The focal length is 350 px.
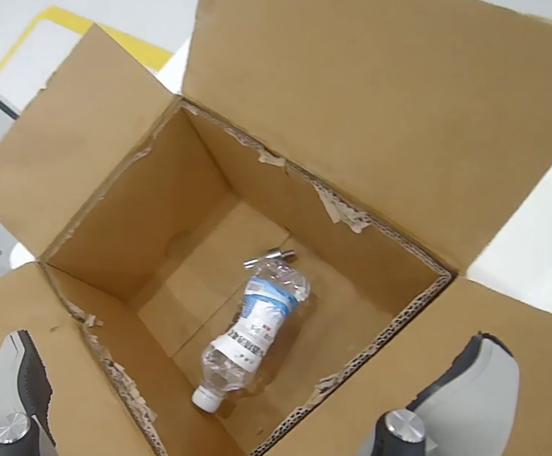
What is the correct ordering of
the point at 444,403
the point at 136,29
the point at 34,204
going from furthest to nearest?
the point at 136,29, the point at 34,204, the point at 444,403

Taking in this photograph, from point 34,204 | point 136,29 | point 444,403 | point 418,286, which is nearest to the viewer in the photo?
point 444,403

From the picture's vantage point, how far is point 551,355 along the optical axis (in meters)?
0.173

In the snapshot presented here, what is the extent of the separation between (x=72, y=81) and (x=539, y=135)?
0.397 m

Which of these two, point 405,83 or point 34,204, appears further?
point 34,204

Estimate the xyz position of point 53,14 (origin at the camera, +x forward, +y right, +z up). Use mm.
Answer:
(2174, -1369, 1347)

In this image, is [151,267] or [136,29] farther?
[136,29]

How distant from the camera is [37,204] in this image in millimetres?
355

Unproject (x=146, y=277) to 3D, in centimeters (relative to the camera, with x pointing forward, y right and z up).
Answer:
(47.9, -18.0, -7.2)

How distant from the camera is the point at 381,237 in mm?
274

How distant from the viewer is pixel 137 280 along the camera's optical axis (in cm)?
46.8

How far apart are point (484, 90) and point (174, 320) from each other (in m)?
0.380

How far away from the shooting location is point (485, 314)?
8.11 inches

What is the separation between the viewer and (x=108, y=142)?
369 mm

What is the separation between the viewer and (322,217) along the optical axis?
1.136ft

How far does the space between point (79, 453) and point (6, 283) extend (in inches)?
7.88

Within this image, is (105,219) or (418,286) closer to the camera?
(418,286)

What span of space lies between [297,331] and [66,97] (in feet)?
1.173

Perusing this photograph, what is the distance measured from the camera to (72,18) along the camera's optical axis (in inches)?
81.58

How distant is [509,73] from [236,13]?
0.202m

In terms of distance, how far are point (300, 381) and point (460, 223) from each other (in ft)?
0.742

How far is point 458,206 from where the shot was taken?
0.231m

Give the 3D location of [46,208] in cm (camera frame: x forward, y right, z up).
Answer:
(35.5, -24.6, 2.2)
